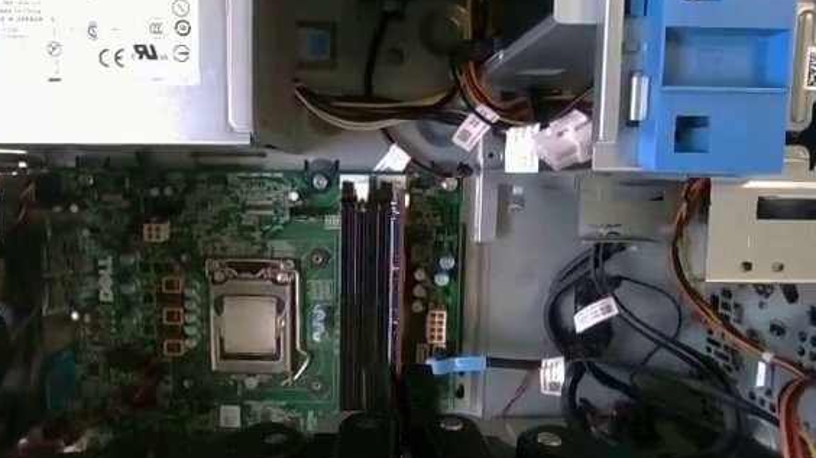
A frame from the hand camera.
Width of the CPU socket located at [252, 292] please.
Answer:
Something like 4.9 centimetres.
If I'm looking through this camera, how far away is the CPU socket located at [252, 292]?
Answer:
Maybe 32.3 centimetres.
